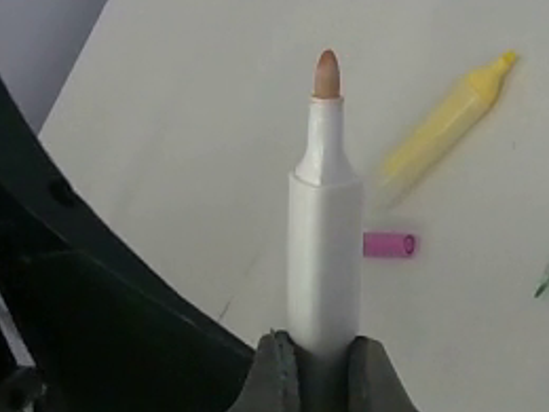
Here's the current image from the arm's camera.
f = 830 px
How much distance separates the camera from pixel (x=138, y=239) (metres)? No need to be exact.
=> The z-distance from the camera to pixel (x=138, y=239) is 0.55 meters.
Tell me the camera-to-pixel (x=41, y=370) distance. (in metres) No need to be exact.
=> Pixel (x=41, y=370) lies at roughly 0.22 meters from the camera.
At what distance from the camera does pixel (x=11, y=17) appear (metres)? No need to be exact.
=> The depth of pixel (x=11, y=17) is 0.67 meters.
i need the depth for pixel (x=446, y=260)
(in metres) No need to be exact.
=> The distance from the camera to pixel (x=446, y=260) is 0.39 meters.
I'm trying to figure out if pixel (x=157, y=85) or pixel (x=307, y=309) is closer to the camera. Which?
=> Depth-wise, of pixel (x=157, y=85) and pixel (x=307, y=309), the nearer is pixel (x=307, y=309).
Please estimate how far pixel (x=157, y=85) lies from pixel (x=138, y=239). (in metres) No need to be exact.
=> Measured in 3D, the distance from pixel (x=157, y=85) to pixel (x=138, y=239) is 0.11 meters.
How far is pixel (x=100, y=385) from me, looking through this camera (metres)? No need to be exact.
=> From the lens, pixel (x=100, y=385) is about 0.21 meters away.
